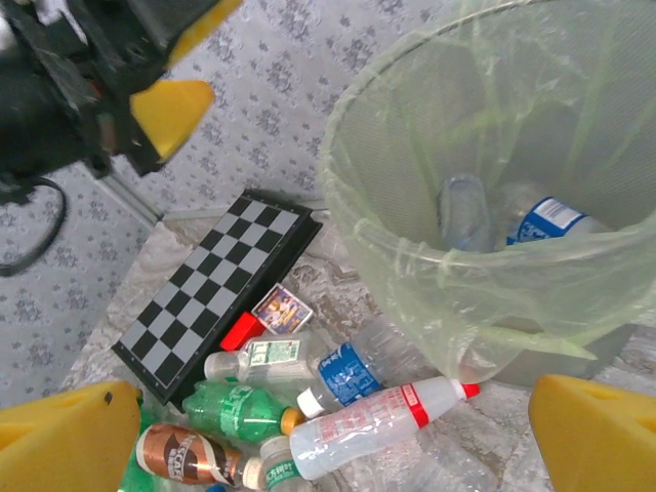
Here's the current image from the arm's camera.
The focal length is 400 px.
> From which side should air be blown at the bin at (536, 91) to move it toward the photo's middle, right or left?
A: left
B: right
B
> In a left-to-right mirrored copy of this picture, which half holds the part of the bin at (536, 91): right or left?
A: left
B: right
A
